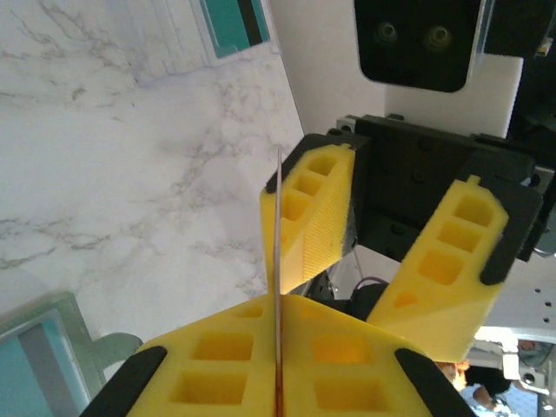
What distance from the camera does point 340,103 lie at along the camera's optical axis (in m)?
0.684

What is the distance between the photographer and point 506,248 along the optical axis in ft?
0.321

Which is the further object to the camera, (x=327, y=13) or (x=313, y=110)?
(x=313, y=110)

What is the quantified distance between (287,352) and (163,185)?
0.269 meters

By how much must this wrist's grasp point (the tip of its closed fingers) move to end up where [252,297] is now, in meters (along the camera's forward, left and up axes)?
(0.310, 0.030, -0.078)

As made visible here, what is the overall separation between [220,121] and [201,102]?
35 mm

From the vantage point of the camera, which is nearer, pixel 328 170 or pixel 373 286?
pixel 328 170

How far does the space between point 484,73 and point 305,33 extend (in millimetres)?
601

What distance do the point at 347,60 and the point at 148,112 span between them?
465mm

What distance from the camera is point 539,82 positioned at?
160 mm

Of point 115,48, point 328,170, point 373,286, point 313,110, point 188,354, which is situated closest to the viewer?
point 188,354

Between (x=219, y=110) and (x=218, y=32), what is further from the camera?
(x=219, y=110)

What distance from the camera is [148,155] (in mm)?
294

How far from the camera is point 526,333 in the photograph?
377mm

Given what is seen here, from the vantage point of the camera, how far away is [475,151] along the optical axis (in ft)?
0.409

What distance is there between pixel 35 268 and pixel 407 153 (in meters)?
0.219

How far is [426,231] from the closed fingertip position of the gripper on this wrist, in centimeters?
5.2

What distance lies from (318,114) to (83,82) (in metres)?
0.522

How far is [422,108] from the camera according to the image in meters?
0.149

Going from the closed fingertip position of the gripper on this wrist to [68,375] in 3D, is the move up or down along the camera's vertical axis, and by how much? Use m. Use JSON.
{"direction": "down", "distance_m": 0.072}

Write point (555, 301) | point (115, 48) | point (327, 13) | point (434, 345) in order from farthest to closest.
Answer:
point (327, 13) > point (555, 301) > point (115, 48) > point (434, 345)

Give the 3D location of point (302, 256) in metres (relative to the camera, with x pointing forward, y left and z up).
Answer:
(0.127, -0.010, -0.019)

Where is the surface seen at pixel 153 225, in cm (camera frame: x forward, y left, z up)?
(28.9, 10.5, -1.6)

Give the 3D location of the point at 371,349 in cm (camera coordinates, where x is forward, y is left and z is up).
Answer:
(6.3, -1.8, -2.7)

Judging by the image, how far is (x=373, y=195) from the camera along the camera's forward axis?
0.164m

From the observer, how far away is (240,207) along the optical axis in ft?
1.344

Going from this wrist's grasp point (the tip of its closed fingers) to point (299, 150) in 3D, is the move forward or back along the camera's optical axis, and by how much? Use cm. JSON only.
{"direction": "forward", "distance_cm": 4.8}
